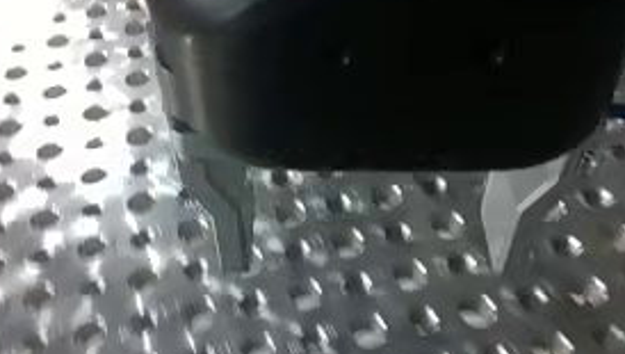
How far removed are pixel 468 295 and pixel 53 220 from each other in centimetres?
12.2

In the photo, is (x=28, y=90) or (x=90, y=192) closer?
(x=90, y=192)

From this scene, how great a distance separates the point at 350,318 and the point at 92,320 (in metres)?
0.068

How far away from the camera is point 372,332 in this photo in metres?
0.173

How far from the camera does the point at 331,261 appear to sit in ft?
0.616

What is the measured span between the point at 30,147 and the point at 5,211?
0.026 metres

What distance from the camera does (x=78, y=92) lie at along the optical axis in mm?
241

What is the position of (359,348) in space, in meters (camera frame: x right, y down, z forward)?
(0.012, 0.043, 0.170)

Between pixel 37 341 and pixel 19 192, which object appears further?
pixel 19 192

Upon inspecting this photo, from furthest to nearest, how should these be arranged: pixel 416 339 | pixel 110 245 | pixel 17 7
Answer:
1. pixel 17 7
2. pixel 110 245
3. pixel 416 339

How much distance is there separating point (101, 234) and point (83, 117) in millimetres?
51

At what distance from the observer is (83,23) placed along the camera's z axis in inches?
10.48

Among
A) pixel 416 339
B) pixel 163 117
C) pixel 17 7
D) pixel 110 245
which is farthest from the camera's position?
pixel 17 7

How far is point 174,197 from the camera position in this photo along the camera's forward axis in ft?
0.680

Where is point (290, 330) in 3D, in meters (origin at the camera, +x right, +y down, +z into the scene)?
(-0.006, 0.039, 0.175)

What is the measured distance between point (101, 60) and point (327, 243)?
0.380 feet

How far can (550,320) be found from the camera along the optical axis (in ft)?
0.560

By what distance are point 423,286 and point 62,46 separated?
16.2 cm

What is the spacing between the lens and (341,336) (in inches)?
6.80

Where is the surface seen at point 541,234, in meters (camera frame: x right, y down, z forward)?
(0.062, 0.016, 0.188)

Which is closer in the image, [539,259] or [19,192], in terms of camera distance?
[539,259]

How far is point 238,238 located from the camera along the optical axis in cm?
15.5

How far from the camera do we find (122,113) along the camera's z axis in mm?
233
